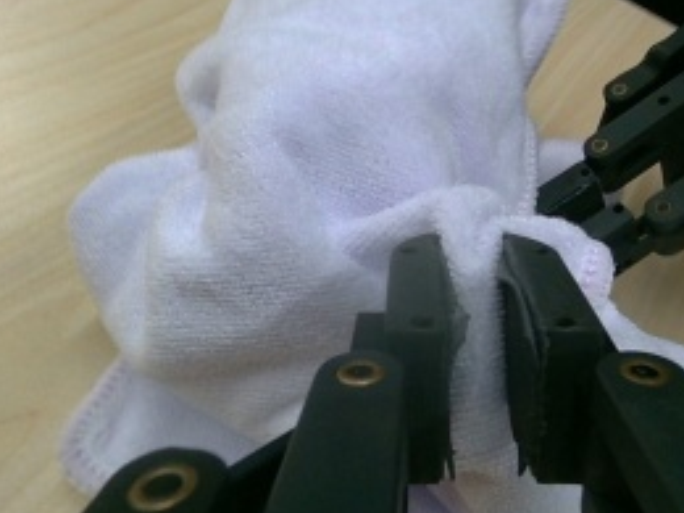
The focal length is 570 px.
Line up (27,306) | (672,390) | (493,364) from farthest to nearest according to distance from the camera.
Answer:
1. (27,306)
2. (493,364)
3. (672,390)

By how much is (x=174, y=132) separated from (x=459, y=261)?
0.546ft

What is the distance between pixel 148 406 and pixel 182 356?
45 mm

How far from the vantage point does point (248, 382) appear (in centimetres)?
12.7

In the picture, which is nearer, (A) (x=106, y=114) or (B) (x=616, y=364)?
(B) (x=616, y=364)

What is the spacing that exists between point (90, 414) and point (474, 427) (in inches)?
4.34

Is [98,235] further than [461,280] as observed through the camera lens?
Yes

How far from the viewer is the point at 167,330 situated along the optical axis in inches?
4.38

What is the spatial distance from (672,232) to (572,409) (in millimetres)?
105

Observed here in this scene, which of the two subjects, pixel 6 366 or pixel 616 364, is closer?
pixel 616 364

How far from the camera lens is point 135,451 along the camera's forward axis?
0.14 m

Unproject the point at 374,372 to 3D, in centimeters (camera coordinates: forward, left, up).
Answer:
(7.1, -0.4, -1.4)

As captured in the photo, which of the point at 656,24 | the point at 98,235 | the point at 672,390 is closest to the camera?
the point at 672,390

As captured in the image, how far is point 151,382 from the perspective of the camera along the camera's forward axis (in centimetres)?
15.7

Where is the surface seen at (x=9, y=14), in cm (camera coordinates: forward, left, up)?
(25.8, 13.9, 10.2)

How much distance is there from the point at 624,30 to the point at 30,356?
388 millimetres

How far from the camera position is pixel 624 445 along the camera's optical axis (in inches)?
2.31

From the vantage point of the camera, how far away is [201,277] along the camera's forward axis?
0.343 ft

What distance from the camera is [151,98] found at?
0.24m

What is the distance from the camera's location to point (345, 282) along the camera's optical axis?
11.0 cm

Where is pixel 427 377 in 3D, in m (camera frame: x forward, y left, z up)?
(0.076, -0.012, -0.016)

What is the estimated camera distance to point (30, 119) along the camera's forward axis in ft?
0.73

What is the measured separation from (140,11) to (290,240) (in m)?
0.22
